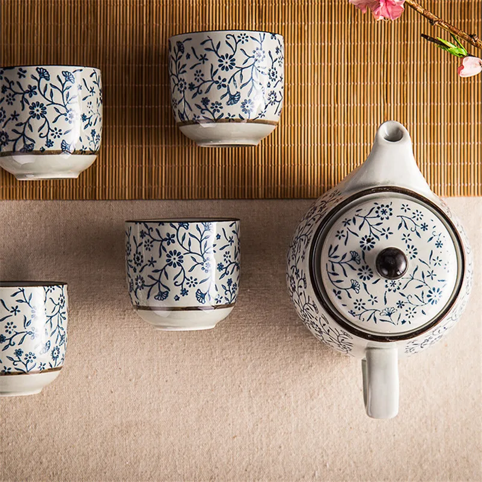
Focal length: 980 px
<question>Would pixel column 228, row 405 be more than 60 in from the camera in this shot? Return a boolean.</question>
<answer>false</answer>
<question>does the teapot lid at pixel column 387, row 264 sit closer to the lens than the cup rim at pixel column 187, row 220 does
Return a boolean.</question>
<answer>true</answer>
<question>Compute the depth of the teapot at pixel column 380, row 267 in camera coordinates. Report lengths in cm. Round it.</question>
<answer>58 cm</answer>
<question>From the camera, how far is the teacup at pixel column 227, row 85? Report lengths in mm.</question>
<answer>633 mm</answer>
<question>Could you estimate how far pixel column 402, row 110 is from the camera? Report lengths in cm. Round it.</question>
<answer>70 cm</answer>
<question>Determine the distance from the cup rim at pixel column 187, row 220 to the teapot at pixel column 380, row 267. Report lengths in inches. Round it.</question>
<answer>6 in</answer>
